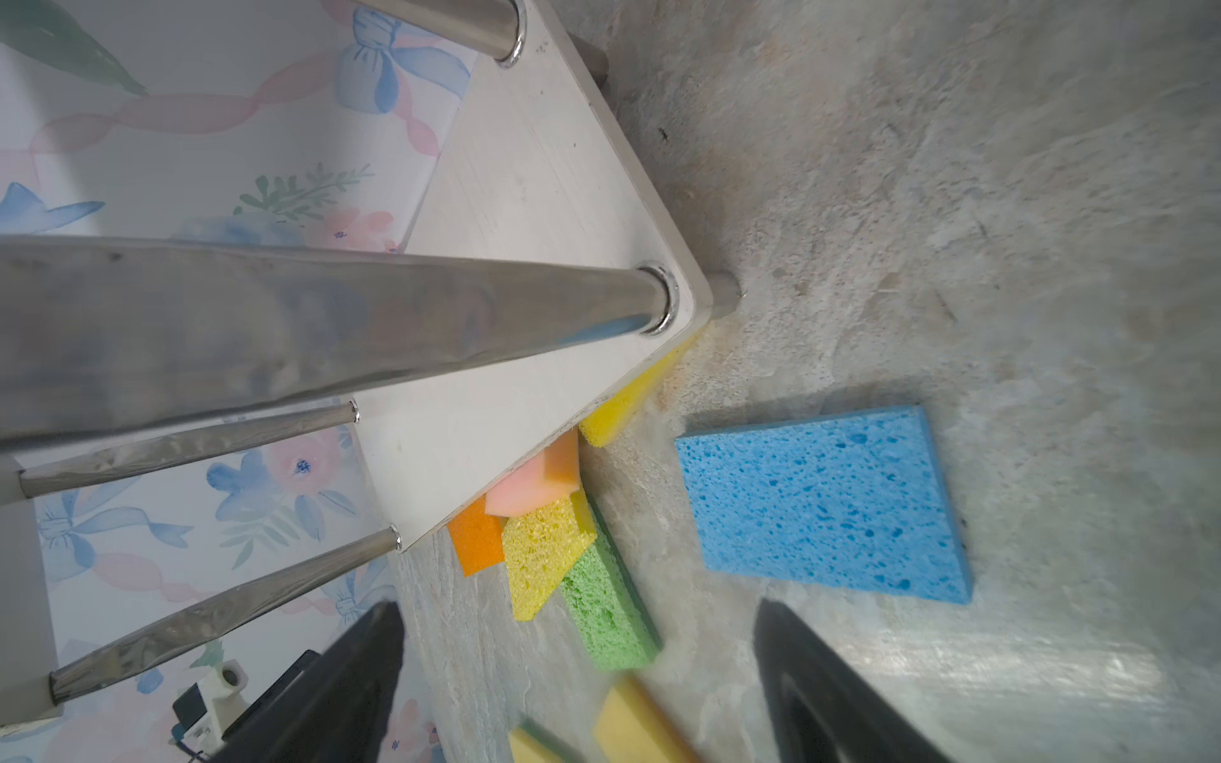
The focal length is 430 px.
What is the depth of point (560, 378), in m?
0.247
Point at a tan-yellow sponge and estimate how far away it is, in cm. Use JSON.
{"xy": [544, 538], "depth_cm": 33.1}
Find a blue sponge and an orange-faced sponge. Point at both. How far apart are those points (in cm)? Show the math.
Blue sponge: pixel (820, 501), depth ~ 20.5 cm
Orange-faced sponge: pixel (544, 481), depth ~ 29.2 cm
Difference in the image plane ~ 14.0 cm
Depth difference = 29.2 - 20.5 = 8.7 cm
Total distance = sqrt(difference in the image plane**2 + depth difference**2) = sqrt(14.0**2 + 8.7**2) = 16.5 cm
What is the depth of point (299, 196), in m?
0.437
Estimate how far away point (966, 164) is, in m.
0.158
